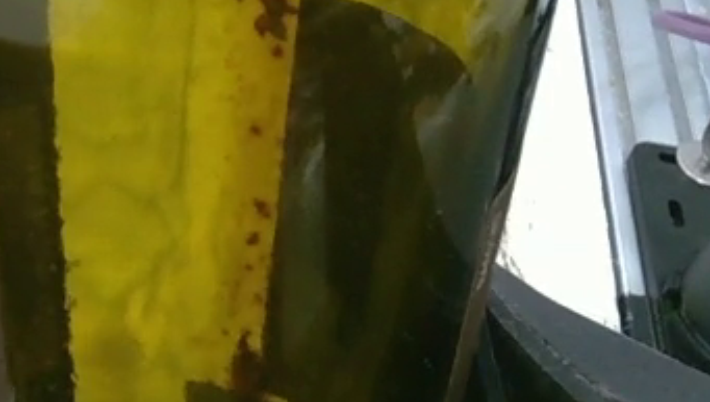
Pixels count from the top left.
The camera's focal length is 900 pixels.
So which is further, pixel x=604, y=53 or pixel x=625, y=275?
pixel x=604, y=53
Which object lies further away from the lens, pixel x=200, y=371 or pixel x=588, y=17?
pixel x=588, y=17
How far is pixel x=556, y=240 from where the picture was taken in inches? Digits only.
17
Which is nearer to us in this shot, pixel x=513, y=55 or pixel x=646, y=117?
pixel x=513, y=55
